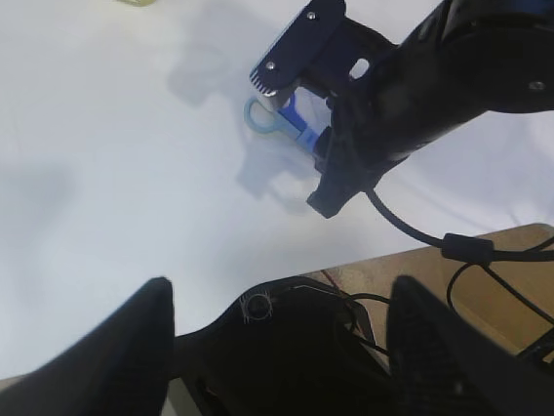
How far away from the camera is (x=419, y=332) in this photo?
3.89 inches

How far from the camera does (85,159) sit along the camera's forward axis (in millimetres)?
366

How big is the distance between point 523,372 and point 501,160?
1.518 ft

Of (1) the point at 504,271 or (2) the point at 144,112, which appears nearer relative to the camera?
(2) the point at 144,112

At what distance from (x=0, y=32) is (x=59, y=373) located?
1.191 ft

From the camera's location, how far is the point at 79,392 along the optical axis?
0.07 metres

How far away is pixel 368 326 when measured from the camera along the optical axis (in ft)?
3.21

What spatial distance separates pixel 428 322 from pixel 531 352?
483 mm

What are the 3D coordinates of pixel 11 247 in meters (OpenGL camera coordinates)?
(-0.189, -0.028, -0.345)

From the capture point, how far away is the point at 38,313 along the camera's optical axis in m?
0.35

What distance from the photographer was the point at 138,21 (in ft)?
1.28

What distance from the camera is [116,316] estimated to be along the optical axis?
0.10 m

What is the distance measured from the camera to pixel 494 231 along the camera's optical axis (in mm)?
482

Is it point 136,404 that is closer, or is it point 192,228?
point 136,404

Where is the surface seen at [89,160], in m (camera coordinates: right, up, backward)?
(-0.144, 0.036, -0.367)

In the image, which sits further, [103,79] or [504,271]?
[504,271]

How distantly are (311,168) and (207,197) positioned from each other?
9.8cm

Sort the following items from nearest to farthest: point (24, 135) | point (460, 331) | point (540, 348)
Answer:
point (460, 331) < point (24, 135) < point (540, 348)

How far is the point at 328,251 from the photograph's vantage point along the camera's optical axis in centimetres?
42.3

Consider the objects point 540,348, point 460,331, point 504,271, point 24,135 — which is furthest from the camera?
point 504,271

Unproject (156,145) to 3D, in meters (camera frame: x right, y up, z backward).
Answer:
(-0.097, 0.050, -0.384)

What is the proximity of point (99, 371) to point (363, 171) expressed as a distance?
242 millimetres

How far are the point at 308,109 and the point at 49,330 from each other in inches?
10.70
